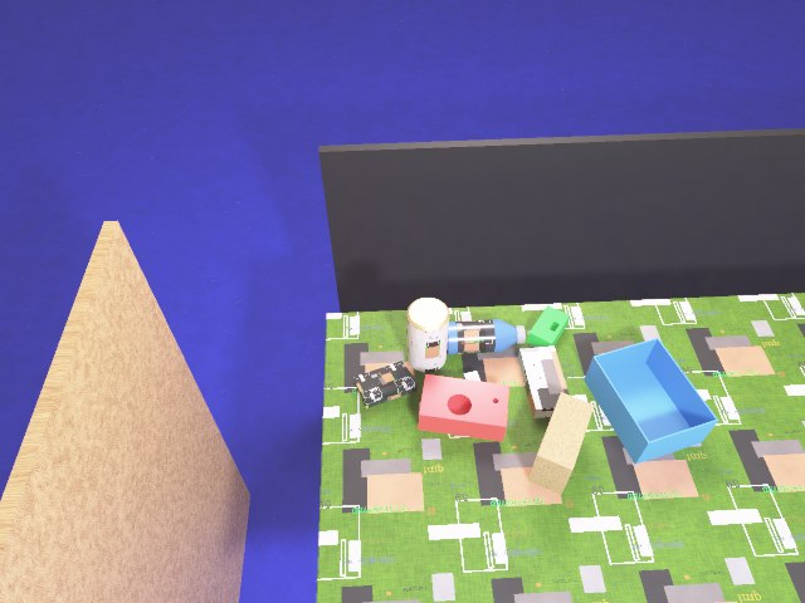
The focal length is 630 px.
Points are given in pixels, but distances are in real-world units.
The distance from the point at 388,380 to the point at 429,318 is 13.1 centimeters.
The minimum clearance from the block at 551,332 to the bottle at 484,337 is 1.0 centimeters.
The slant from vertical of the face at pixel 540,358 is 90°.
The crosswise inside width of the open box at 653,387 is 11.0 centimeters.
